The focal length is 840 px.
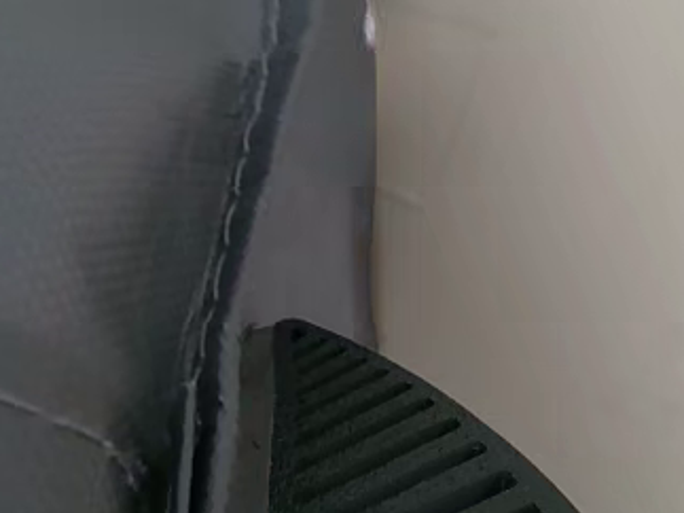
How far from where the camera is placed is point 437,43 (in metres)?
0.24

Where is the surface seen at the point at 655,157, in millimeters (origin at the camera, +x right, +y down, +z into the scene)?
(68, -21, 185)

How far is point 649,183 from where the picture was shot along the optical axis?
0.18 metres

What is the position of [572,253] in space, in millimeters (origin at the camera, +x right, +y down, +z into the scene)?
(54, -1, 198)

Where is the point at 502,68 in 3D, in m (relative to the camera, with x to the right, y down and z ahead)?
(0.041, -0.048, 0.220)

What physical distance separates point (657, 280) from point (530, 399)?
0.138 feet

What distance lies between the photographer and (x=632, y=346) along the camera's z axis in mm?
185

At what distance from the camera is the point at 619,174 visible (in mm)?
191

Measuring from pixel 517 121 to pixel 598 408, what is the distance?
7.4 cm

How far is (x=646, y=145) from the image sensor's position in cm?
18.7

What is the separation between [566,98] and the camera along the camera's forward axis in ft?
0.67

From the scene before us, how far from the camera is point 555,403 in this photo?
19.7cm

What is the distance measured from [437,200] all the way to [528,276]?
1.51 inches

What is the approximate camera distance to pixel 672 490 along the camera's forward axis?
0.17 meters

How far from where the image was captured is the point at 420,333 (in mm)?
232
